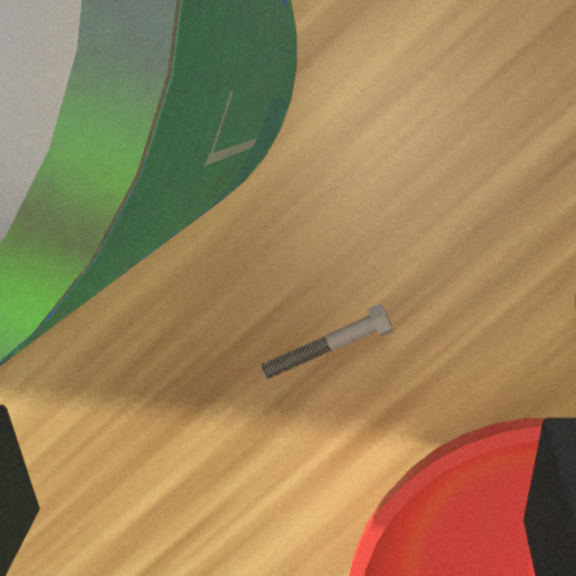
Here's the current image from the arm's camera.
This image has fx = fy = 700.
Q1. Which one's closer to my fingers, the bolt or the can located at (x=17, y=149)?
A1. Of the bolt and the can located at (x=17, y=149), the fingers are closer to the bolt.

Q2. Q: in the gripper frame, how should the end effector translate to align with the bowl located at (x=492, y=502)?
A2. The planar move that aligns the end effector with the bowl is 4.4 cm right and 4.4 cm down.

Q3. the move, not forward, that aims the claw at the spot at (x=251, y=263)?
A3. Lining up the fingers on the spot at (x=251, y=263) means moving them 1.1 cm left and 1.0 cm up.

Q4. How far are the fingers' ends from the spot at (x=484, y=422)?
A4. The straight-line distance between the gripper tips and the spot at (x=484, y=422) is 6.4 cm.

